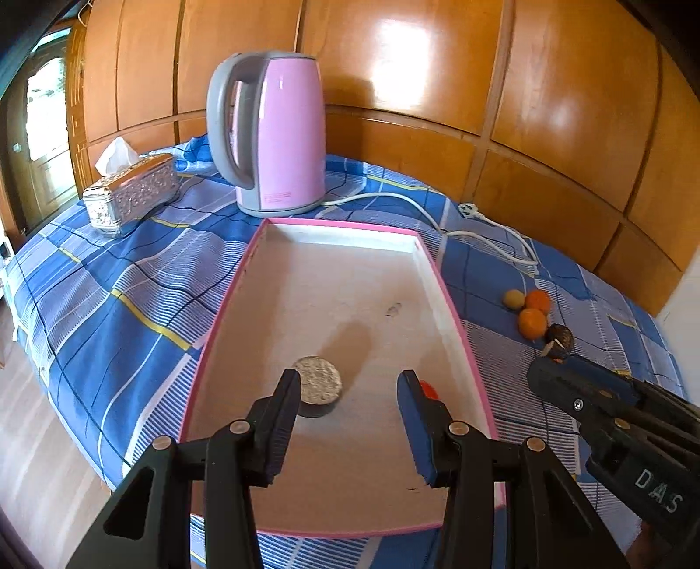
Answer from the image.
Prompt: Give me the range from the camera to the spot at pixel (480,462). Write numbers in words.
Response: Six centimetres.

Prompt: For the log: distance between the silver tissue box near (131,193) and the spot at pixel (385,246)? Write numbers in words.
Response: Forty-one centimetres.

Prompt: Is there a pink kettle in view?
Response: Yes.

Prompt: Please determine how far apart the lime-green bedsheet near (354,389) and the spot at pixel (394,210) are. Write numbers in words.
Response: Not visible.

